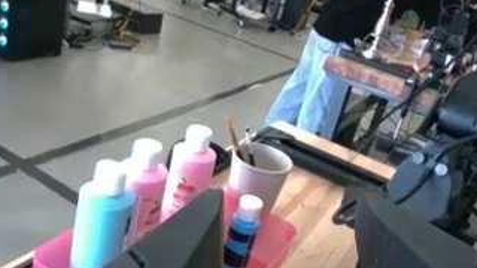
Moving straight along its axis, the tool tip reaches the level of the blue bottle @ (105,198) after 28 centimeters.
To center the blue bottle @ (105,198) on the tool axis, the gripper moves 14 centimeters to the left and 14 centimeters down.
